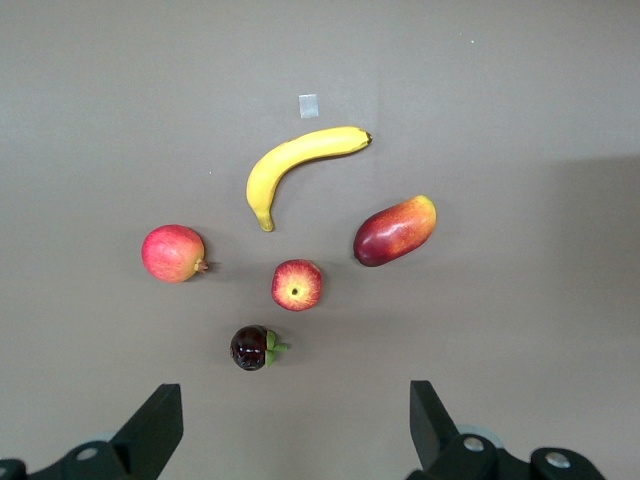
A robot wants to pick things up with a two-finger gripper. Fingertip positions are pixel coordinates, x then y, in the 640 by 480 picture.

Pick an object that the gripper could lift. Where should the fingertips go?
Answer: [[159, 222], [190, 282]]

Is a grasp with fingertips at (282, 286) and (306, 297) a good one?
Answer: No

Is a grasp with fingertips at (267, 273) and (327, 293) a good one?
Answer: Yes

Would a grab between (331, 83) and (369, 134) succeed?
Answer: No

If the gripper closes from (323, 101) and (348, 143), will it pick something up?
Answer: No

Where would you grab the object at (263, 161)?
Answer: [[276, 139], [305, 172]]

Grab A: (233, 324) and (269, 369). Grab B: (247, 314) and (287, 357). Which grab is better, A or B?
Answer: A

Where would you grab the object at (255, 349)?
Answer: [[227, 333], [281, 358]]

